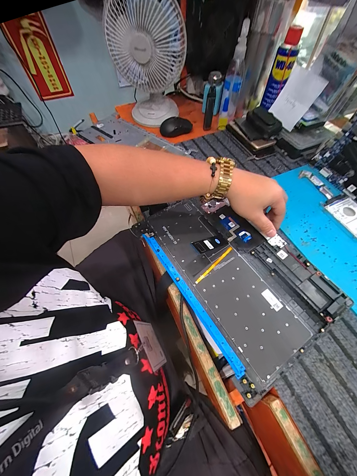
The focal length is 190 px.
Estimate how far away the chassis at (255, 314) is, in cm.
36.1
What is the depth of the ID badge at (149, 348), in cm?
39.9
